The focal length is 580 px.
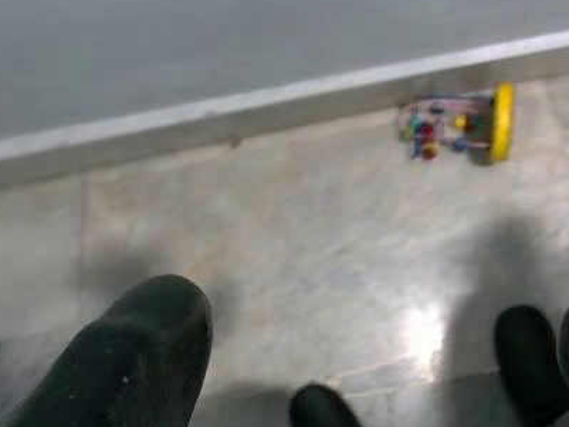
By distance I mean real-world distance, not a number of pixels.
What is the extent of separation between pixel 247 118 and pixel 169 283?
54.5 cm

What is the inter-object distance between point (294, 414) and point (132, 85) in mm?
367

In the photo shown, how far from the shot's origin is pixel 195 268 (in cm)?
66.4

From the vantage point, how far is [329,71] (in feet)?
1.934

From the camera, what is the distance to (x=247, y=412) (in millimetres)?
632

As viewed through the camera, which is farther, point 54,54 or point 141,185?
point 141,185

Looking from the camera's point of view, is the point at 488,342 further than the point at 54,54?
Yes

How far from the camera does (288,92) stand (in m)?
0.605

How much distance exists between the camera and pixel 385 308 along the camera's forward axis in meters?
0.640

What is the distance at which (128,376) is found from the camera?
0.069 m

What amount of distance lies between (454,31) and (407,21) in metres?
0.062

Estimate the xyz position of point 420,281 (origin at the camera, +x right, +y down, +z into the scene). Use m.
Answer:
(0.156, 0.078, 0.642)

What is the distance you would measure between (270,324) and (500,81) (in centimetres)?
38.4

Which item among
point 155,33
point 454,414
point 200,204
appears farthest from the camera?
point 200,204

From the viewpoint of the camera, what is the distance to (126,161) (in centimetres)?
68.8

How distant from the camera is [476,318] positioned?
0.630 m

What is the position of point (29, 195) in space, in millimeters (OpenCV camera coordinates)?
(-289, -19, 696)

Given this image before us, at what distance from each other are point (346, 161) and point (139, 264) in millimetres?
264

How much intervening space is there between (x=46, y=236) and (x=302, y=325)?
309 millimetres

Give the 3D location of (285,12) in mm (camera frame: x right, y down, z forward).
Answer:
(3, -158, 472)

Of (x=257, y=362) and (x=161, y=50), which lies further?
(x=257, y=362)

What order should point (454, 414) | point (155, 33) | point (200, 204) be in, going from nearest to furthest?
point (155, 33) < point (454, 414) < point (200, 204)

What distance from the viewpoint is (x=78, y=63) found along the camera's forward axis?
1.620ft
